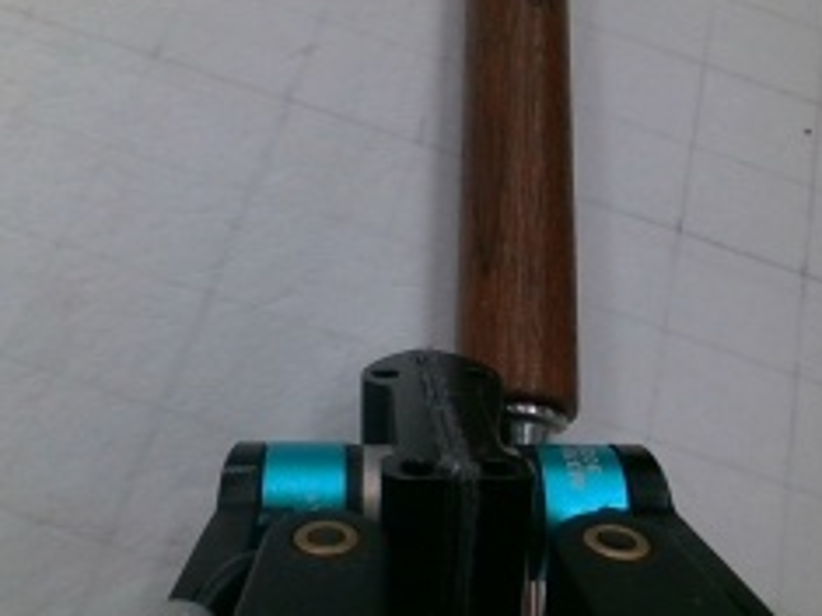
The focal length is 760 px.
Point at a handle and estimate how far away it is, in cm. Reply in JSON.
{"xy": [515, 264], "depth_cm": 11.4}
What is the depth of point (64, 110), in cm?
12.3
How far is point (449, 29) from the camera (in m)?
0.14
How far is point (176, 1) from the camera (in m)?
0.13
